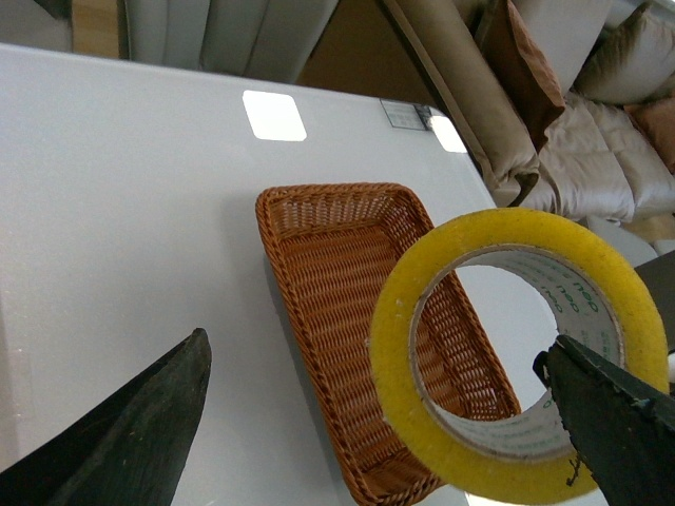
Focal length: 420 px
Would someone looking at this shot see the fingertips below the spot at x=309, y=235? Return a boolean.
true
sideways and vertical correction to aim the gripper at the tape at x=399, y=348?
1.2 centimetres right / 2.8 centimetres down
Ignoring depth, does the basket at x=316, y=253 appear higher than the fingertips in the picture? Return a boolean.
true
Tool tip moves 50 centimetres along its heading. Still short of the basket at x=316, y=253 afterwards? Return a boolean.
false
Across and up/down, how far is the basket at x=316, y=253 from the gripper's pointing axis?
3.3 centimetres left / 18.5 centimetres down
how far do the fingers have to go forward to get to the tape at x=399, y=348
approximately 3.1 centimetres
